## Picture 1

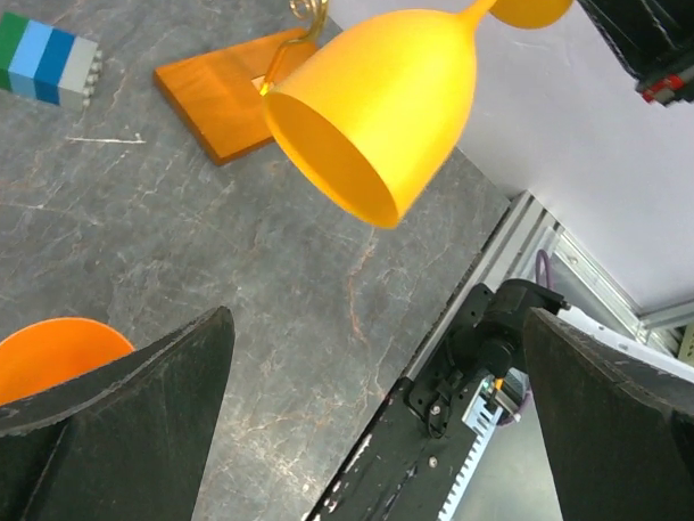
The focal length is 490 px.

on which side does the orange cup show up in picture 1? Left
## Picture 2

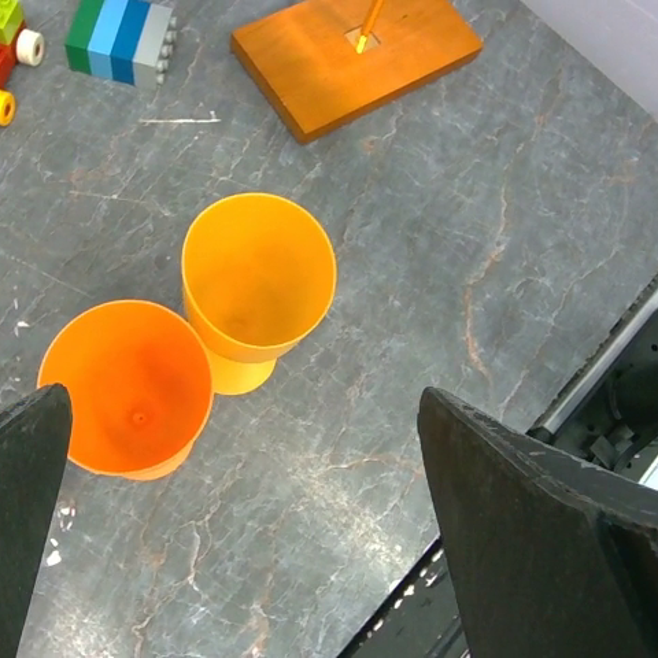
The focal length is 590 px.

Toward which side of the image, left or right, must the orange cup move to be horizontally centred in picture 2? Right
